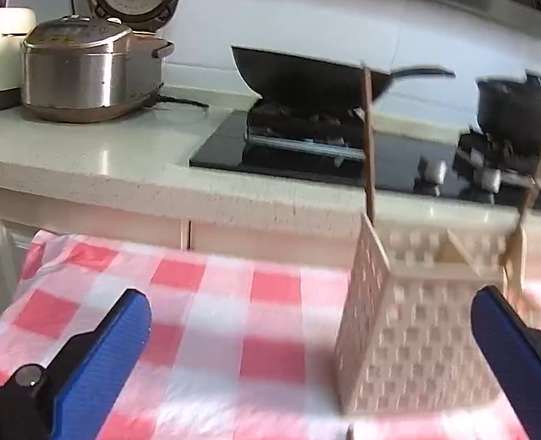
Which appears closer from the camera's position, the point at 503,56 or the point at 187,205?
the point at 187,205

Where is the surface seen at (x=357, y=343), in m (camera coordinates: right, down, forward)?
(0.060, 0.088, 0.263)

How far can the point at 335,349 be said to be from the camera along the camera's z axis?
33.2cm

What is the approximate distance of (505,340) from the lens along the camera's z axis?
3.36 inches

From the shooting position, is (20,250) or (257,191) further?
(20,250)

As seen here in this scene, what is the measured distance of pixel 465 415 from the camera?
27.6 cm

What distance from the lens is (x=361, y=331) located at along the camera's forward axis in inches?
10.16

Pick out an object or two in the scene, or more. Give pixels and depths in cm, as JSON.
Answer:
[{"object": "red-and-white checked tablecloth", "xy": [199, 337], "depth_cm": 35.1}, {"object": "white perforated utensil basket", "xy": [408, 337], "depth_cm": 24.0}]

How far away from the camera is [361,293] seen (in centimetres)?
26.9

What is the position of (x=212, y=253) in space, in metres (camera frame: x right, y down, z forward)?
(-0.073, 0.042, 0.488)

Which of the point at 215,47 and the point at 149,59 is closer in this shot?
the point at 149,59

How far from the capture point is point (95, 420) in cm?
7.7

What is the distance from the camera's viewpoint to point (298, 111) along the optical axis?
643 mm

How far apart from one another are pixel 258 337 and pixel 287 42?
776 mm

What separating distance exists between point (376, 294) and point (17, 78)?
2.729ft

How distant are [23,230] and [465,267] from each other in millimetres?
557

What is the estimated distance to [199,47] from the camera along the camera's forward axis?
0.92 meters

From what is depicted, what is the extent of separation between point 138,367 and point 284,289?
0.19 metres
